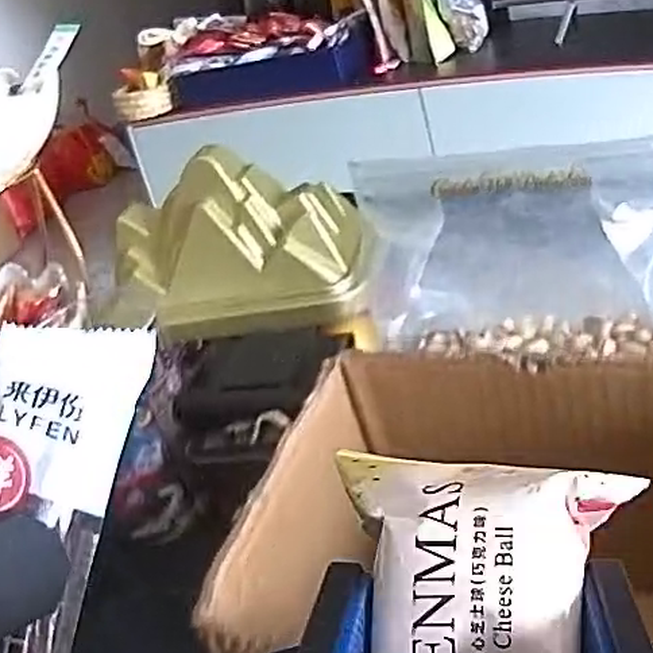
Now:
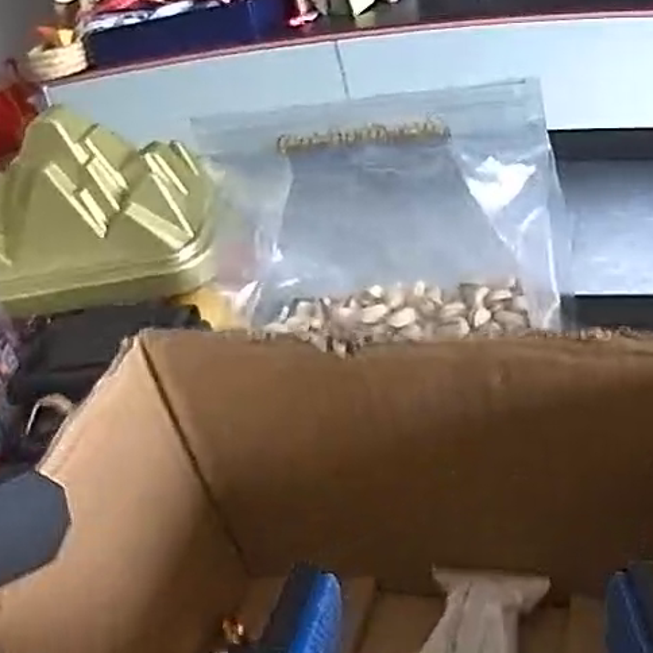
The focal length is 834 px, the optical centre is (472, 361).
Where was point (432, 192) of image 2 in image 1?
[570, 233]
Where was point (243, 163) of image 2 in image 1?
[395, 205]
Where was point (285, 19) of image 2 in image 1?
[369, 67]
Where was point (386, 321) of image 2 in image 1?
[523, 350]
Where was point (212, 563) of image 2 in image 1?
hidden
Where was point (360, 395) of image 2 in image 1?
[552, 405]
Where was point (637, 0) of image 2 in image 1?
out of view
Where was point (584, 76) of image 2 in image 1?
out of view
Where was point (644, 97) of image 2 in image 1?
out of view
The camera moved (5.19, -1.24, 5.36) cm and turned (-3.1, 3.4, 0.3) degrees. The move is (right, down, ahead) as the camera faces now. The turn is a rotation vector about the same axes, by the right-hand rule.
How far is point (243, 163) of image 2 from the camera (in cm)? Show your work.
In image 1: (395, 205)
Lens distortion: too large to triangulate
Depth ≈ 45.1 cm
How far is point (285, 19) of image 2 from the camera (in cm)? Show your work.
In image 1: (369, 67)
Lens distortion: too large to triangulate
Depth ≈ 138.1 cm
